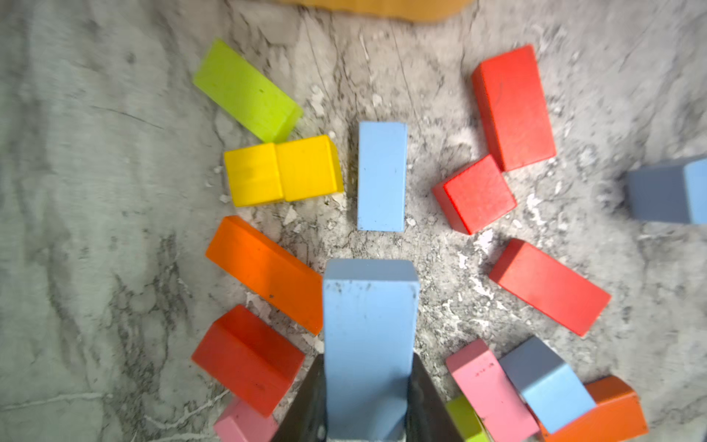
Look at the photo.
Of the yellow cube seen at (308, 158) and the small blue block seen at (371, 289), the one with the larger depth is the yellow cube.
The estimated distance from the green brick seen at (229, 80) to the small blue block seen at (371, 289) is 14.5 cm.
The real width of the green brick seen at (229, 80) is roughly 2.8 cm.
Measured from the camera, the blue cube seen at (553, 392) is 13.6 cm away.
